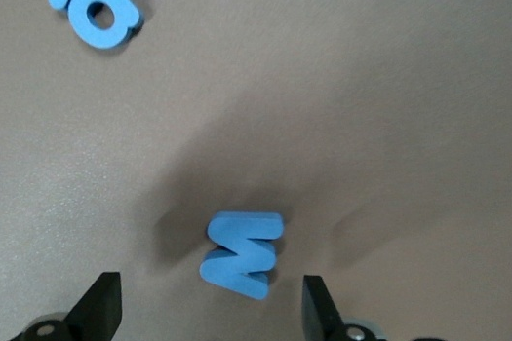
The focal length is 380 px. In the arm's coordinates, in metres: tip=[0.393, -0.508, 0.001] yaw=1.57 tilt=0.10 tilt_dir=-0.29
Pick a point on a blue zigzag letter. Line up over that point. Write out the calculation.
Blue zigzag letter: at (237, 269)
Where the gripper would land: (213, 287)
Gap right in the image ≈ 0.011 m
Gap up in the image ≈ 0.012 m
Image right, in the arm's axes = (cos(yaw), sin(yaw)) = (cos(1.57), sin(1.57)) = (0.001, 1.000)
Image up, in the arm's axes = (-sin(yaw), cos(yaw)) = (-1.000, 0.001)
Move = gap right * image right + gap up * image up = 0.011 * (0.001, 1.000) + 0.012 * (-1.000, 0.001) = (-0.012, 0.011) m
New position = tip + move = (0.393, -0.508) + (-0.012, 0.011) = (0.381, -0.497) m
Length of the move = sqrt((-0.012)^2 + 0.011^2) = 0.016 m
Lined up already (within 0.02 m)? 0.016 < 0.02, so yes
